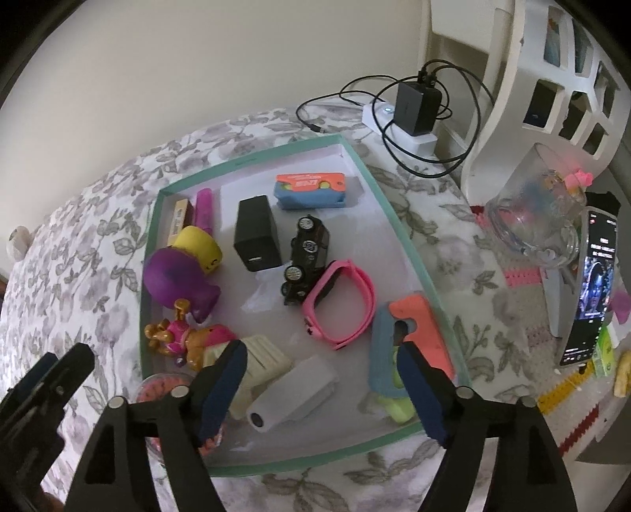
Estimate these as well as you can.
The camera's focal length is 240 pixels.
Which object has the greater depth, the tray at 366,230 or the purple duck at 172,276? The tray
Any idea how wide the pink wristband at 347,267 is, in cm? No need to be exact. 5 centimetres
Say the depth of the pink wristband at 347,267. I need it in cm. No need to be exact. 18 centimetres
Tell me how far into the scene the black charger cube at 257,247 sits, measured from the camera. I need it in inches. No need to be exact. 7 inches
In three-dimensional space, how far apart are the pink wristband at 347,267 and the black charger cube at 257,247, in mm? 69 millimetres
